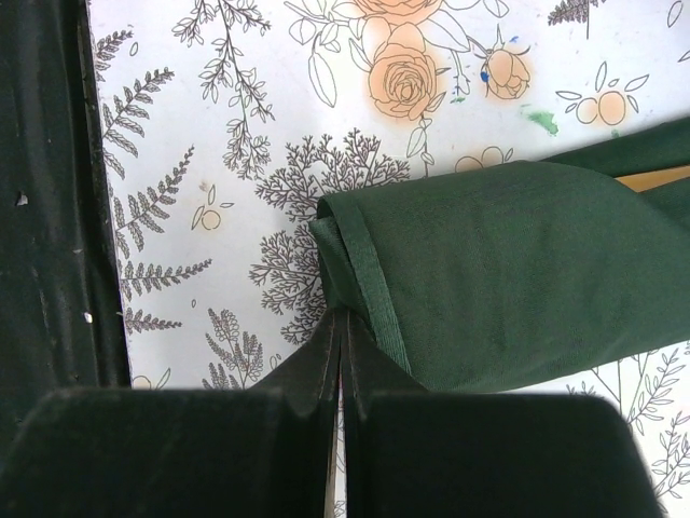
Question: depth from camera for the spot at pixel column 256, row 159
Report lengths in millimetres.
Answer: 161 mm

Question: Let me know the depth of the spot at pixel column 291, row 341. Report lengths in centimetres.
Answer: 16.9 cm

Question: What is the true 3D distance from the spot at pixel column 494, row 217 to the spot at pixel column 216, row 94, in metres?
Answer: 0.110 m

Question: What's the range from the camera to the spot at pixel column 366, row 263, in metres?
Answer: 0.127 m

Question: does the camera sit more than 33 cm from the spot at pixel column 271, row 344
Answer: no

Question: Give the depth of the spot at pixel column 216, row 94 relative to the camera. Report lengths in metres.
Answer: 0.157 m

